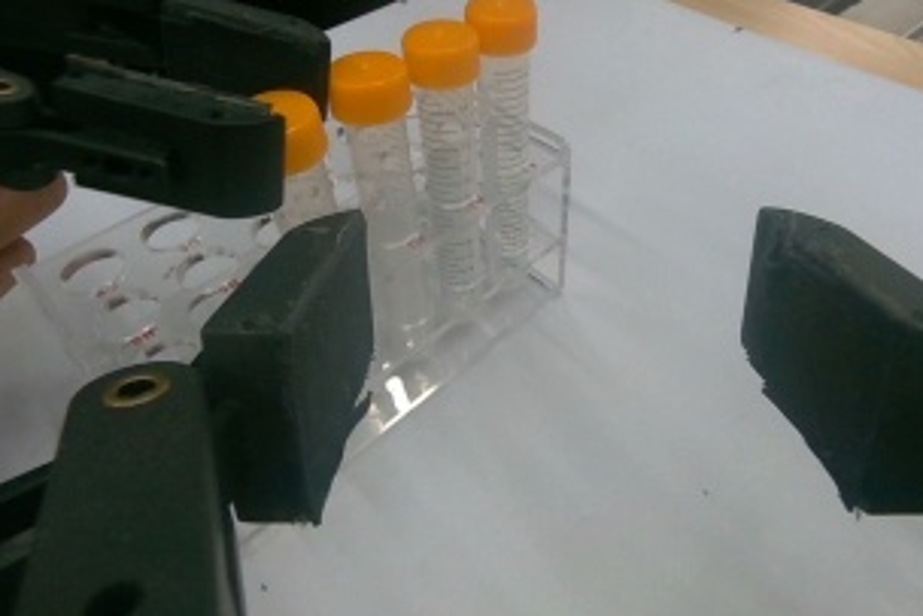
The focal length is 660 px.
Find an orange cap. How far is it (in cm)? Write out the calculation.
Position in the image: (496, 10)
Endpoints: (469, 24), (535, 24)
Size in pixels = 535 − 469 = 66 px
Physical size ≈ 1.9 cm
Distance = focal length × physical size / size in pixels = 660 × 1.9 / 66 = 19.0 cm
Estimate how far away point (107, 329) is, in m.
0.18
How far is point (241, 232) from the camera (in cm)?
20.0
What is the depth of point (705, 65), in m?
0.40
